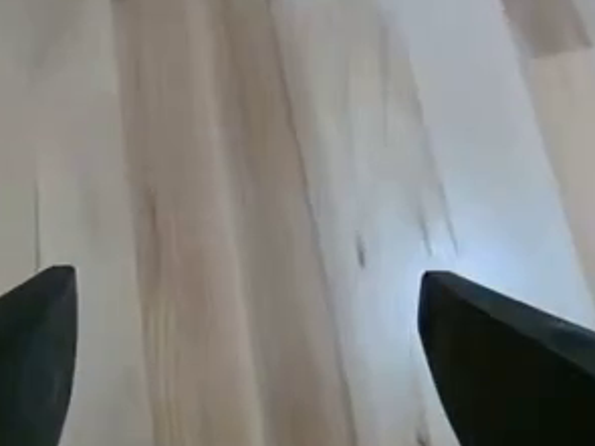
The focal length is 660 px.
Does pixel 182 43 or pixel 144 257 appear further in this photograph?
pixel 182 43

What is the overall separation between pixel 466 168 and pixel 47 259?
184mm

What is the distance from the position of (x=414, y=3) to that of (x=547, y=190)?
3.96 inches

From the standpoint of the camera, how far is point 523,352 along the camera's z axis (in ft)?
0.276

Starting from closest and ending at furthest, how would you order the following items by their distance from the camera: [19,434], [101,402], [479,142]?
1. [19,434]
2. [101,402]
3. [479,142]

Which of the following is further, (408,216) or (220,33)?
(220,33)

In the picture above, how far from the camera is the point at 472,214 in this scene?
27.8 cm

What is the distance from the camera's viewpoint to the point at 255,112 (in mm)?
292

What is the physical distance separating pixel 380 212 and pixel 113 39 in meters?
0.150

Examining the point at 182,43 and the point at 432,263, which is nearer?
the point at 432,263

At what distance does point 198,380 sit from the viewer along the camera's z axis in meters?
0.265

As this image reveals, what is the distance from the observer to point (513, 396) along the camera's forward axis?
8.7 cm

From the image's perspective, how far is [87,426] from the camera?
26.2 centimetres

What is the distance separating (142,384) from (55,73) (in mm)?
152

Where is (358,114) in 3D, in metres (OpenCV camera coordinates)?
(0.025, -0.048, 0.291)

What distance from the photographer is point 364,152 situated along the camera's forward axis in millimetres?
286

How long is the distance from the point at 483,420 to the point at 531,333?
0.016m

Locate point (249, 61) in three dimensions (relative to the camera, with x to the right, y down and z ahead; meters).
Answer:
(-0.023, -0.074, 0.298)

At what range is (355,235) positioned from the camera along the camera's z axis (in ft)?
0.912

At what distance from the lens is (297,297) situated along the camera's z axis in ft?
0.893

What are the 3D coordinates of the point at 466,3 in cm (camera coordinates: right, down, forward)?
(7.4, -9.9, 30.1)

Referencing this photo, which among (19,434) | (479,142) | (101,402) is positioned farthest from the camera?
(479,142)

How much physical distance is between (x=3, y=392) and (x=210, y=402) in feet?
0.658
